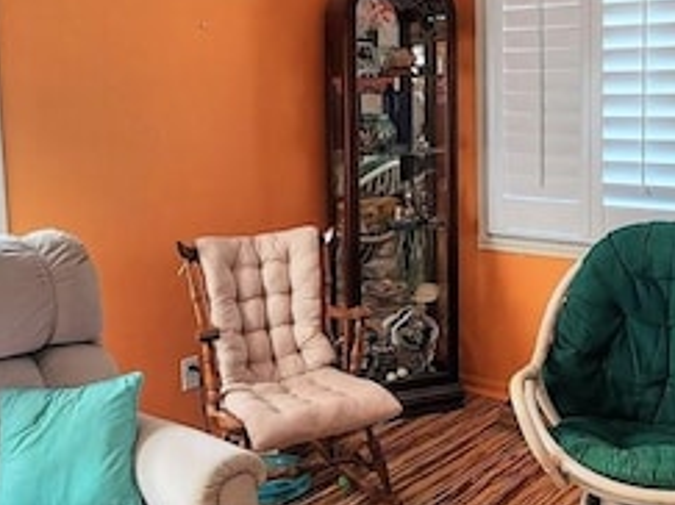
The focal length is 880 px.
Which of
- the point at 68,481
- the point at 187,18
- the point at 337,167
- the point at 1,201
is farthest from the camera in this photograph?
the point at 337,167

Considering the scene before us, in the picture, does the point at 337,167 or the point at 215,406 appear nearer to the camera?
the point at 215,406

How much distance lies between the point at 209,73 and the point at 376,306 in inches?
49.8

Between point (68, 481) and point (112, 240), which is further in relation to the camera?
point (112, 240)

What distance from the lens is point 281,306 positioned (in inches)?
128

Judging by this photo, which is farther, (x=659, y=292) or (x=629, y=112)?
(x=629, y=112)

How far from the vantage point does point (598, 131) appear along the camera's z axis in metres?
3.69

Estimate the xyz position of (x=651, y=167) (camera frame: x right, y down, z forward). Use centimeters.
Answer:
(122, -34, 360)

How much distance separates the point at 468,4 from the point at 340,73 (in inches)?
28.1

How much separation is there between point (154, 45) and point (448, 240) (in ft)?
5.31

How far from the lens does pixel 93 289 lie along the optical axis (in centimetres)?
237

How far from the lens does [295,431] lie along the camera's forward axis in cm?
276

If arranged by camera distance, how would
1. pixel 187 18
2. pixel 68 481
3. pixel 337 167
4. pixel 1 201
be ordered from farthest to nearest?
1. pixel 337 167
2. pixel 187 18
3. pixel 1 201
4. pixel 68 481

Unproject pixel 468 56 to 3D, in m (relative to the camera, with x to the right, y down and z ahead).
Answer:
(0.57, -0.88, 3.97)

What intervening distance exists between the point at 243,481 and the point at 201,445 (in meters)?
0.14

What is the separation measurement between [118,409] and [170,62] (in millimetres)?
1512

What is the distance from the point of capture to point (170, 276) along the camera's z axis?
3.26 m

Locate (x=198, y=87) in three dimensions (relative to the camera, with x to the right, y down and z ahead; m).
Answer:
(-0.53, -0.63, 3.29)

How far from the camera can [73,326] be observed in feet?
7.60

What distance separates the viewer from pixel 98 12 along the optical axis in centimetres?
287

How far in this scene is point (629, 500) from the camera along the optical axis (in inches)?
94.8

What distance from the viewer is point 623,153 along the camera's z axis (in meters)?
3.65

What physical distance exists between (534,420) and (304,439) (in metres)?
0.69
